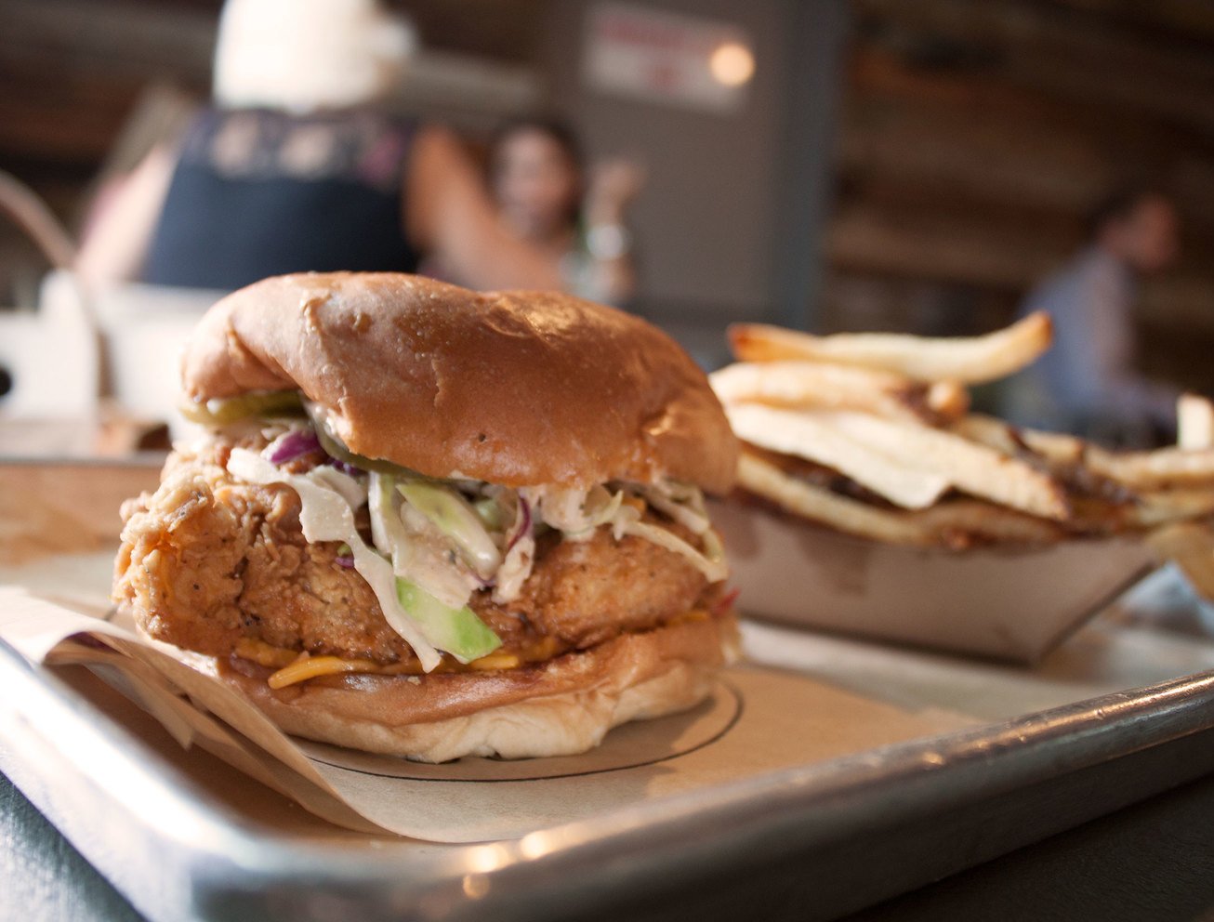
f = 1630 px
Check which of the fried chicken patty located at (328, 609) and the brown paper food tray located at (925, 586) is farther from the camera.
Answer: Farther: the brown paper food tray
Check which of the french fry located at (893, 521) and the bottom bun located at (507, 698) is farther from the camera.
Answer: Farther: the french fry
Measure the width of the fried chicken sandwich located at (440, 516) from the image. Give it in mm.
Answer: 118 mm, roughly.
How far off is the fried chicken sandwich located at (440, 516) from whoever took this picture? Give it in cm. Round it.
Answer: I'd estimate 32 cm.
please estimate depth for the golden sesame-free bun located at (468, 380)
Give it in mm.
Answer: Depth: 318 mm.
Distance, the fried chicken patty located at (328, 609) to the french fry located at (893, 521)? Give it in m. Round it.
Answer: Around 0.15 m, point to point.
